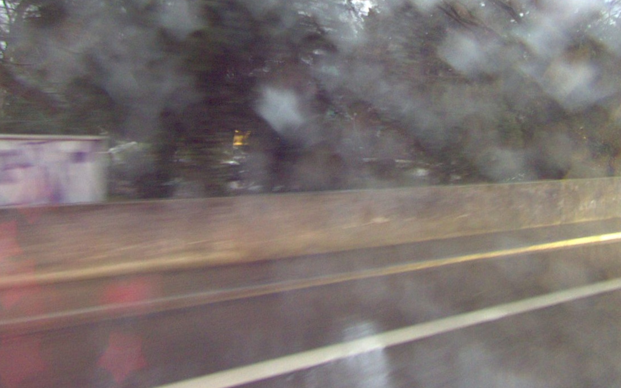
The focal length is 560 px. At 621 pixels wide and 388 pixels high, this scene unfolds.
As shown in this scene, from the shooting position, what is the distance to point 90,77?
308 inches

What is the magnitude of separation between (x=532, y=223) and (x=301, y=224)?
16.0 ft

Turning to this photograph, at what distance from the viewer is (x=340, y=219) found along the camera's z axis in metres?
7.83

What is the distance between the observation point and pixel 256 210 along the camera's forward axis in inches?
279

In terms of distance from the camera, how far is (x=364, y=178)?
1029 centimetres

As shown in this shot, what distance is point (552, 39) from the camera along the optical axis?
41.6 ft

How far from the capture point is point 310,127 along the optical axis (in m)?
8.87

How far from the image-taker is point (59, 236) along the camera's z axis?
5.87 m

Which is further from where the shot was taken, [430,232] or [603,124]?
[603,124]

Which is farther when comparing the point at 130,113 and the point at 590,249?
the point at 590,249

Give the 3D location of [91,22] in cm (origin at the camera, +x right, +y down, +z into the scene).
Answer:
(-283, -211, 707)

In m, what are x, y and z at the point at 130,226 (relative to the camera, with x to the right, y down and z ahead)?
(-1.99, 0.34, 6.27)

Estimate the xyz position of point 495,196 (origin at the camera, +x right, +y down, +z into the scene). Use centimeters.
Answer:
(311, 3, 954)

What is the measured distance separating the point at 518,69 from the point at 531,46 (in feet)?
4.70

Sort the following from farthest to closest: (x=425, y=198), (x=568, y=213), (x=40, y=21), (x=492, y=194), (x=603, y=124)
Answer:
(x=603, y=124) > (x=568, y=213) > (x=492, y=194) > (x=425, y=198) > (x=40, y=21)

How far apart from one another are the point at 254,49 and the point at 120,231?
9.79 ft

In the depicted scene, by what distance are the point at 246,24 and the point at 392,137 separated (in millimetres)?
4495

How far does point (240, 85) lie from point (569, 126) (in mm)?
8379

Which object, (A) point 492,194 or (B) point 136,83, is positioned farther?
(A) point 492,194

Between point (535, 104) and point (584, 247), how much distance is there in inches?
145

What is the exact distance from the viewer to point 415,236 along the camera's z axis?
8592 millimetres

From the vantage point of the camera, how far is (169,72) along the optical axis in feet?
23.9

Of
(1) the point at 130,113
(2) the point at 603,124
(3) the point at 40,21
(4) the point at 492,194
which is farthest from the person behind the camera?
(2) the point at 603,124
